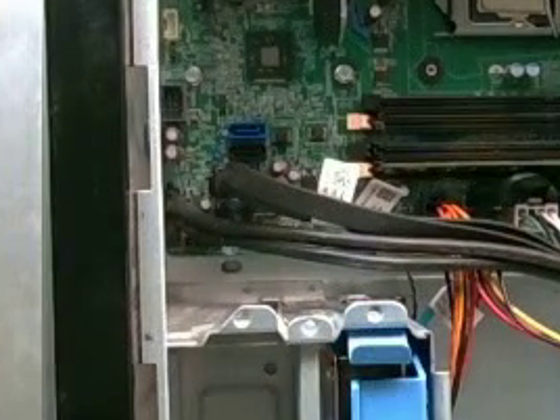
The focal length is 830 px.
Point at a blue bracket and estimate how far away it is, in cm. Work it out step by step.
Location: (391, 385)
Edge pixels: (351, 404), (429, 401)
Size in pixels = √((429 - 351)² + (404 - 401)²) = 78 px
Actual size ≈ 2.1 cm
Depth = focal length × actual size / size in pixels = 830 × 2.1 / 78 = 22.3 cm
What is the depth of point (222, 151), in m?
0.358
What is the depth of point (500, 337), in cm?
38.8
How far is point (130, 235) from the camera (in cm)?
20.5
